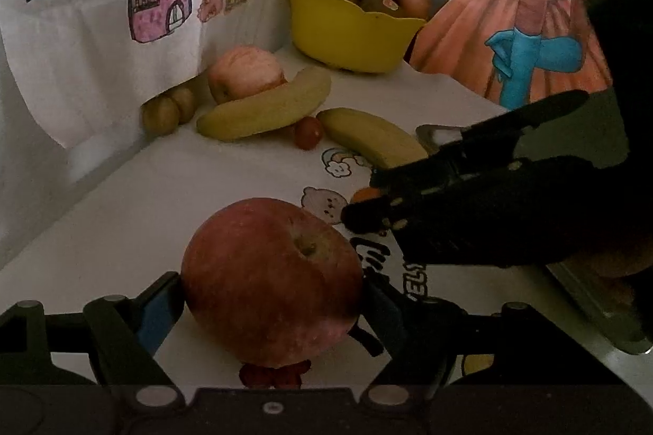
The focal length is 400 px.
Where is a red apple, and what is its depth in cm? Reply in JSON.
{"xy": [273, 281], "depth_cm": 12.3}
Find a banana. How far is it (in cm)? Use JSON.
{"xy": [279, 107], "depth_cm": 30.1}
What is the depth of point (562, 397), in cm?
4.6
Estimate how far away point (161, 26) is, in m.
0.254
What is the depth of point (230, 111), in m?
0.296
